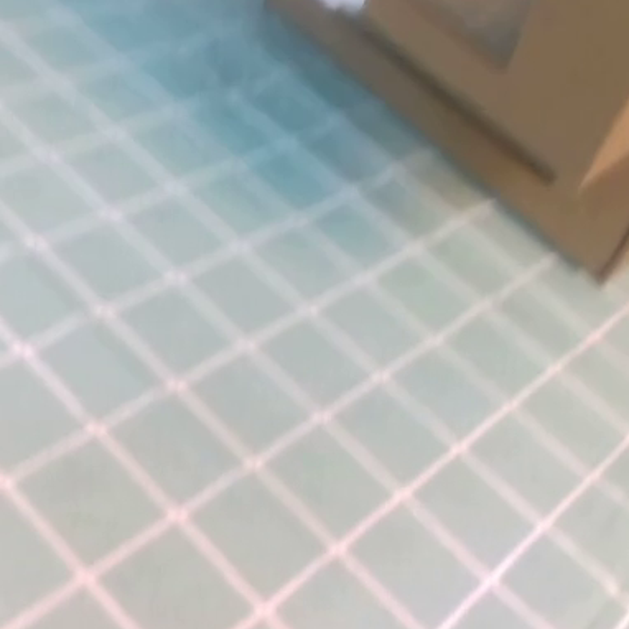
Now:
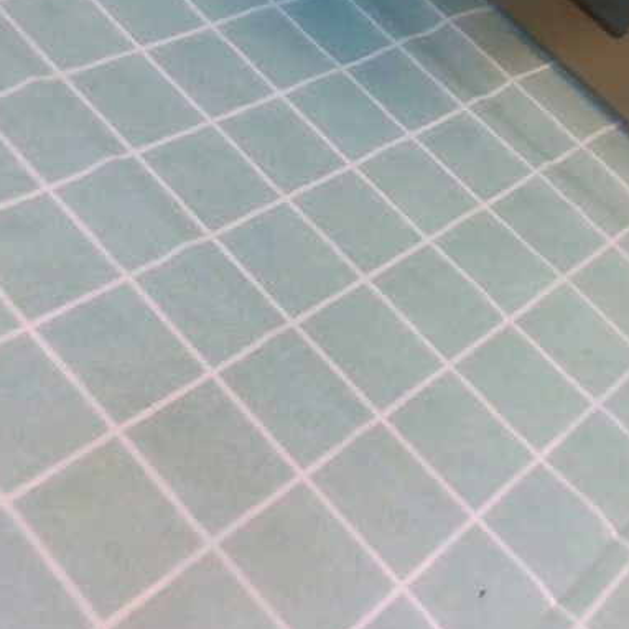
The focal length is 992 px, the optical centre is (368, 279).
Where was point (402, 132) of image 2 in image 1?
[356, 273]
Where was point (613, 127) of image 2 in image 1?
[553, 258]
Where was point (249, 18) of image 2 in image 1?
[211, 176]
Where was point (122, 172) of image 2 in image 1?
[92, 326]
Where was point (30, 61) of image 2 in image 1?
[7, 227]
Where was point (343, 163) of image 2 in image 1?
[301, 306]
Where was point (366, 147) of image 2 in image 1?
[322, 289]
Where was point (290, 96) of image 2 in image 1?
[250, 245]
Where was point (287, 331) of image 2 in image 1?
[249, 470]
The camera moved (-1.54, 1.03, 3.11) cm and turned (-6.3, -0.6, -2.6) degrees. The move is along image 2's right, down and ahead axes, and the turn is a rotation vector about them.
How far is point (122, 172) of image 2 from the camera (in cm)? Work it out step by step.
In image 1: (92, 326)
Lens distortion: small
Corrected for the turn = (92, 326) rotated by (6.3, 0.6, 2.6) degrees = (103, 205)
Shift in y = 205 − 172 = 33 px
Pixels from centre = 205 − 279 = -74 px
Depth = (focal length × move down − pixels from centre × move ahead) / shift = (992 × 1.03 − (-74) × 3.11) / 33 = (1021.76 − (-230.14)) / 33 = 1251.9 / 33 = 37.9 cm
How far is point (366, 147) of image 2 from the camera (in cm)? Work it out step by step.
In image 1: (322, 289)
Lens distortion: small
Corrected for the turn = (322, 289) rotated by (6.3, 0.6, 2.6) degrees = (334, 178)
Shift in x = 334 − 366 = -32 px
Pixels from centre = 334 − 368 = -34 px
Depth = (focal length × move right − pixels from centre × move ahead) / shift = (992 × (-1.54) − (-34) × 3.11) / (-32) = (-1527.68 − (-105.74)) / (-32) = -1421.94 / (-32) = 44.4 cm
